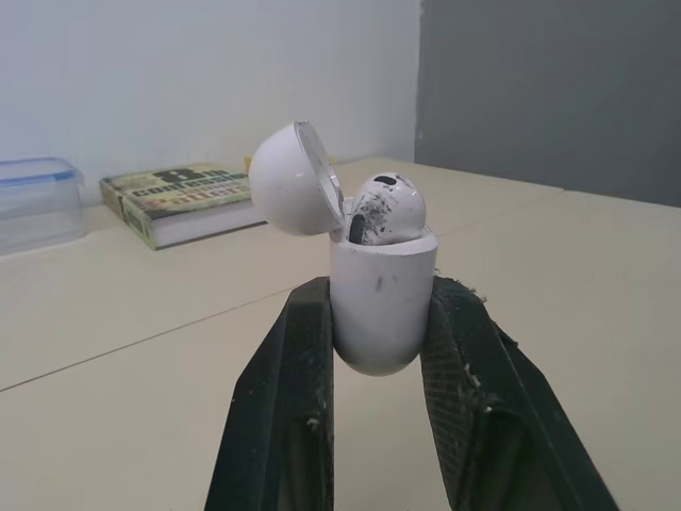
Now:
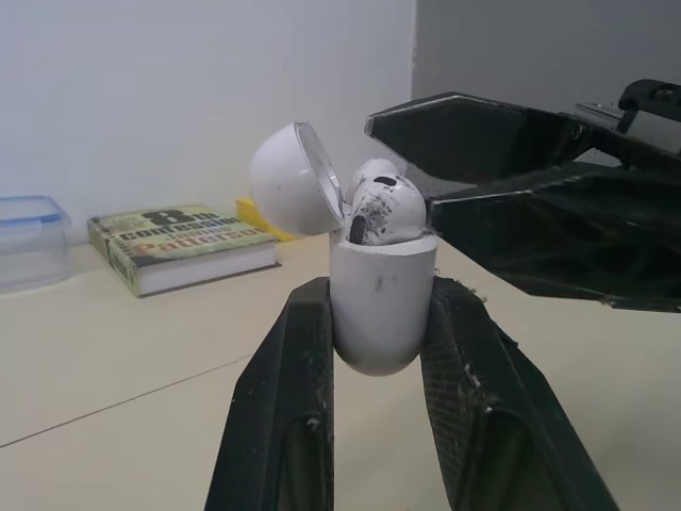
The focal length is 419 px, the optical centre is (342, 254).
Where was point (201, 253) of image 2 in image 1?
[213, 205]
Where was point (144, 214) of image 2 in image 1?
[154, 173]
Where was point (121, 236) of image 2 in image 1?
[134, 193]
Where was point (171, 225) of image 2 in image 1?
[182, 182]
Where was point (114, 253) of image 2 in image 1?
[128, 209]
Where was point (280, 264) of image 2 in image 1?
hidden
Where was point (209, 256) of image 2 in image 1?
[220, 207]
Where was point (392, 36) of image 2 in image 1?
out of view
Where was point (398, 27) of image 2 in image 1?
out of view
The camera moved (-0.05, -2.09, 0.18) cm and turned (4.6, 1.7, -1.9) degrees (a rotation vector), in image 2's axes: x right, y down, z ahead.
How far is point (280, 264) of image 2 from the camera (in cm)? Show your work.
Same point in image 1: hidden, so can't triangulate
Depth ~ 51.2 cm
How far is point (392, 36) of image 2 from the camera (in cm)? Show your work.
Same point in image 1: out of view, so can't triangulate
Depth ~ 81.3 cm
